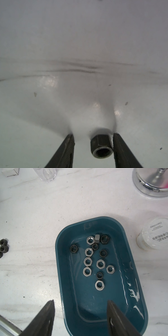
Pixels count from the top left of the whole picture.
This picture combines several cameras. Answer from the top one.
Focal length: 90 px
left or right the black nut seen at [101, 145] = right
